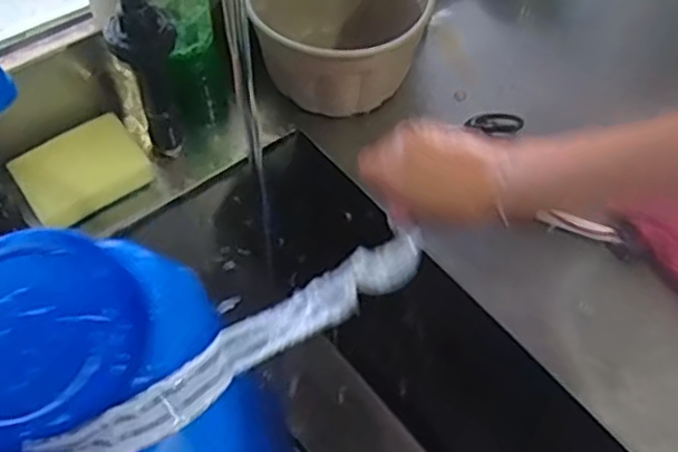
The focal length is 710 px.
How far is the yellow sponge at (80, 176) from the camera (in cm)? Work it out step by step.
Edges: (27, 201), (137, 141)
Physical size ≈ 10.7 cm
Size in pixels = √((137 − 27)² + (201 − 141)²) = 125 px
Depth = focal length × physical size ÷ size in pixels = 710 × 10.7 ÷ 125 = 60.8 cm
